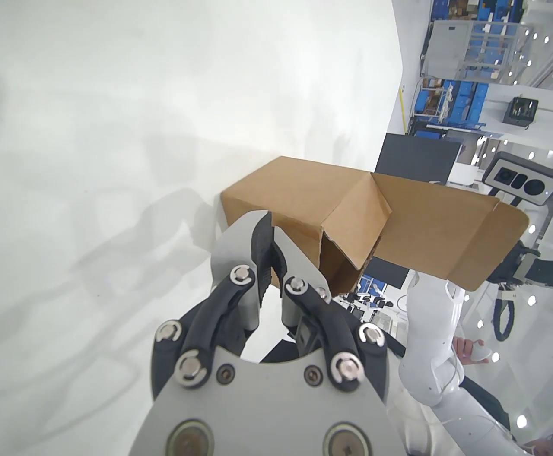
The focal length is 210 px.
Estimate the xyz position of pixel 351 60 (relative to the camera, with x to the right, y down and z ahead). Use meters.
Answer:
(0.103, -0.216, 0.250)

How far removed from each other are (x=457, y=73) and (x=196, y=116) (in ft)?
23.033

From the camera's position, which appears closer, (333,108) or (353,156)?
(333,108)

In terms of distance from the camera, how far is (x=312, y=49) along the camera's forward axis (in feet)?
0.610

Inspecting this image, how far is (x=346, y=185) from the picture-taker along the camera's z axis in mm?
144

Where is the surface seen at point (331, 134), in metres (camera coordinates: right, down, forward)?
(0.084, -0.131, 0.276)

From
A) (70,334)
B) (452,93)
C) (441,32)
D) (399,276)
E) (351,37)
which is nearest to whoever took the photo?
(70,334)

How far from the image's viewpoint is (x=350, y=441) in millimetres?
48

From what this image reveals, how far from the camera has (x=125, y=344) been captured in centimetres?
12.8

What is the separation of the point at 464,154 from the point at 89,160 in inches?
322.67

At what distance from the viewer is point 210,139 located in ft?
0.437

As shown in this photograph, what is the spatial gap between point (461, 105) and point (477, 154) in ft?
4.695

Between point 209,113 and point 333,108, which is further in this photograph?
point 333,108

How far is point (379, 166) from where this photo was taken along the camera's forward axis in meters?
1.021

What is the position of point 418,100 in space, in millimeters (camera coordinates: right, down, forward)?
(4127, -3588, 5412)

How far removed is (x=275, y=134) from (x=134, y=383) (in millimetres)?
228

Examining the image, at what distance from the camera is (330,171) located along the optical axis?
16.3 centimetres

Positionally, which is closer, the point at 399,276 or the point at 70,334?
the point at 70,334

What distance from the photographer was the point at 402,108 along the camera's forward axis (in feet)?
13.109

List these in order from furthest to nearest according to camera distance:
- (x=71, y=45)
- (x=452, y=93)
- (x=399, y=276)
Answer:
(x=452, y=93), (x=399, y=276), (x=71, y=45)

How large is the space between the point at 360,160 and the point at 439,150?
767 millimetres

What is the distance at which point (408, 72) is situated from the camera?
11.517 ft

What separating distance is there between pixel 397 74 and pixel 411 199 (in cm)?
48.7
